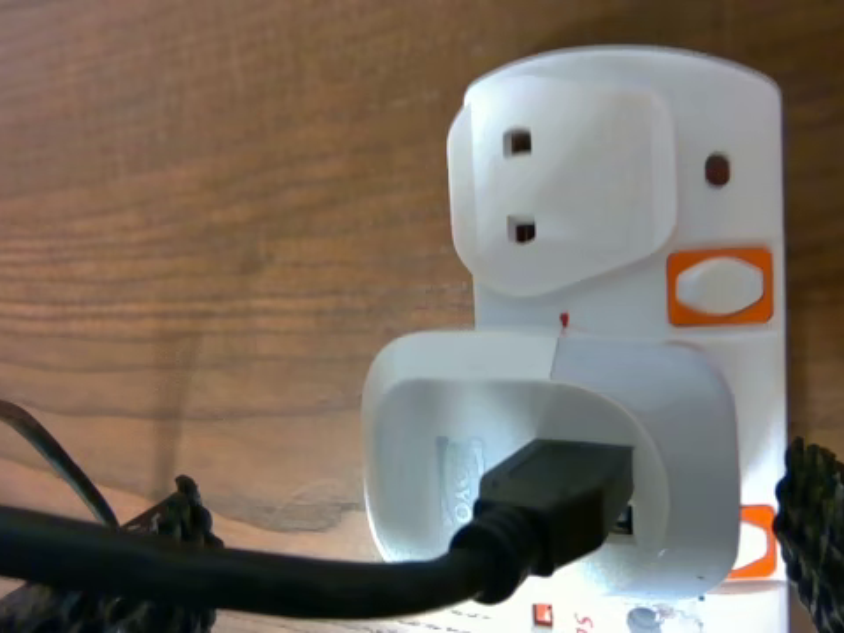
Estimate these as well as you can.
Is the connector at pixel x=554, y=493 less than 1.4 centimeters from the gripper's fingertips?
no
